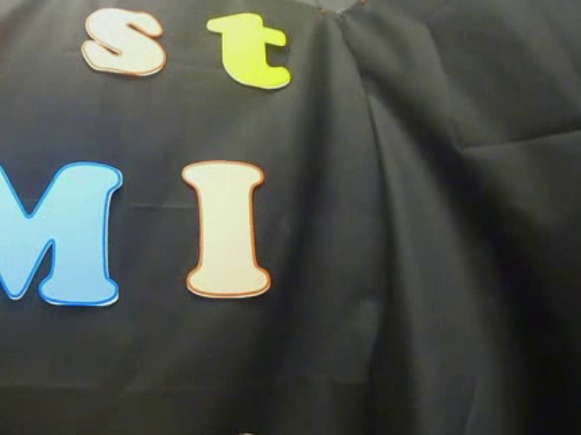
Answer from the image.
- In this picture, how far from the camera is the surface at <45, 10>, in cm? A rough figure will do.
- about 82 cm
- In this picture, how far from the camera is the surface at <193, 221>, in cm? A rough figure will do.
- about 84 cm
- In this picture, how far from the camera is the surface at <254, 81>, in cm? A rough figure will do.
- about 102 cm
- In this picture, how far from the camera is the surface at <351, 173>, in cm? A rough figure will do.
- about 100 cm
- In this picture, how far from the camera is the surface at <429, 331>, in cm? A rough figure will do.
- about 76 cm
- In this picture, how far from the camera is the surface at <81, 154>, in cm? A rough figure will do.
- about 76 cm
